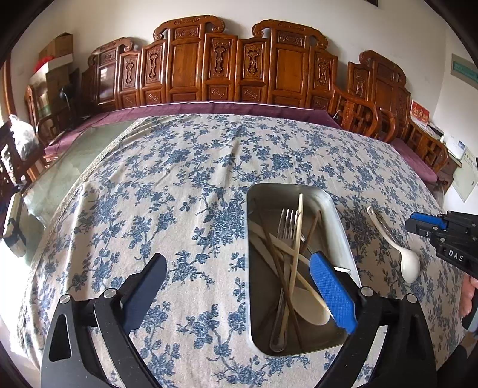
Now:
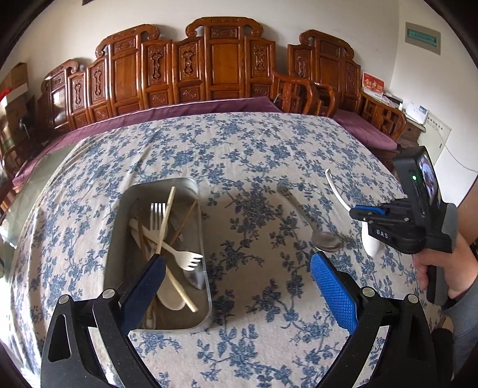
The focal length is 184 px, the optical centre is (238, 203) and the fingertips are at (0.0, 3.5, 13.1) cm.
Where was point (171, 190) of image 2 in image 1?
[300, 198]
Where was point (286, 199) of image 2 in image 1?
[379, 221]
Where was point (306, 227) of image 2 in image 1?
[395, 249]
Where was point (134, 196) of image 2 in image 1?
[252, 195]
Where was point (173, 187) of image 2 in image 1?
[300, 194]
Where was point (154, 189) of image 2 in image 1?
[278, 192]
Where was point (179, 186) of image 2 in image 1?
[305, 194]
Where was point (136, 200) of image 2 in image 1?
[252, 200]
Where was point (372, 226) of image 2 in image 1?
[443, 245]
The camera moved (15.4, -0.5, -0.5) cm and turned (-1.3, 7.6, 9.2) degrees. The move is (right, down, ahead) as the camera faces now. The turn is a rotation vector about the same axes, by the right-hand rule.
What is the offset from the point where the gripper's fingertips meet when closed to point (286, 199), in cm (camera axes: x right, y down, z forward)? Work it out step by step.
Same point in image 1: (379, 221)
Lens distortion: too large to triangulate
Depth by eye ≈ 32.1 cm
Right of the camera ≈ 8.6 cm
Down from the camera ≈ -0.7 cm
Offset = (right, down, depth) − fingertips = (8.6, -0.7, 32.1) − (0.0, 3.5, 13.1) = (8.6, -4.2, 19.0) cm
Would the fingertips close on that exact spot? no
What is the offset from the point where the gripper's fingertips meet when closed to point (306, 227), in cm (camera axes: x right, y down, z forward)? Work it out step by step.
Same point in image 1: (395, 249)
Lens distortion: too large to triangulate
Depth by eye ≈ 28.0 cm
Right of the camera ≈ 10.9 cm
Down from the camera ≈ 4.0 cm
Offset = (right, down, depth) − fingertips = (10.9, 4.0, 28.0) − (0.0, 3.5, 13.1) = (10.9, 0.5, 14.9) cm
Would the fingertips close on that exact spot? no
